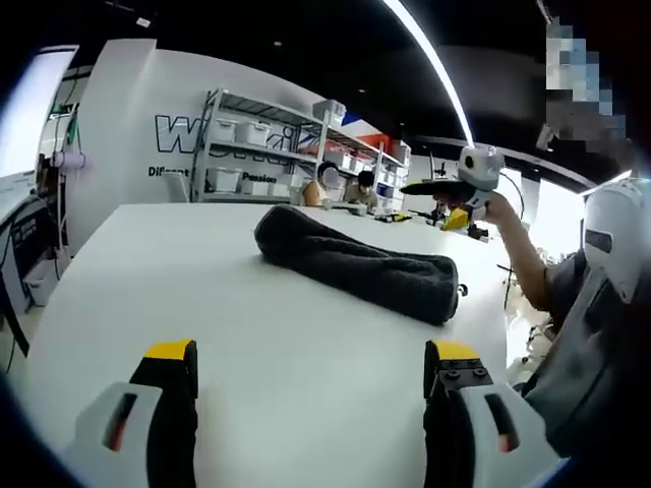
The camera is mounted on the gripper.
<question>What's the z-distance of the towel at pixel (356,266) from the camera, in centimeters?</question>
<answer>30.6 cm</answer>
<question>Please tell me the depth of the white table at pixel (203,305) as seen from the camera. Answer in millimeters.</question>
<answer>209 mm</answer>
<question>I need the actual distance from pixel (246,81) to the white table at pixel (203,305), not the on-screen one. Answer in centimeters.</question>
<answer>309.4 cm</answer>
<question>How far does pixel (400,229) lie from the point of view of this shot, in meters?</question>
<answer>1.110 m</answer>
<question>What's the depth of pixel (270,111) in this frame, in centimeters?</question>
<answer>224.5 cm</answer>
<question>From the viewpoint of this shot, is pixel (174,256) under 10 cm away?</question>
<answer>no</answer>
